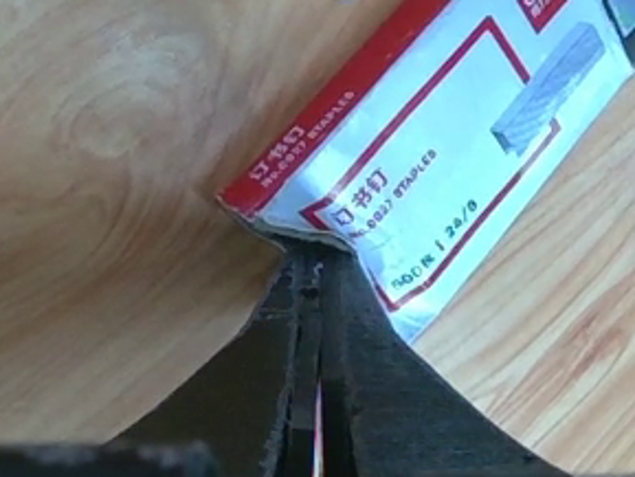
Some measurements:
Prompt: Which of point 605,365 and point 447,7 is at the greater distance from the camera?
Response: Farther: point 605,365

Prompt: What's the distance from my viewpoint to point 176,420 (inches)? A rough figure will do.
Response: It's roughly 3 in from the lens.

Prompt: Length of the straight line joining point 324,18 and point 176,420 (inches)? A rough figure will do.
Response: That's roughly 3 in.

Prompt: Give me the depth of point 400,137. Give it in inches. A rough figure will do.
Response: It's 6 in away.

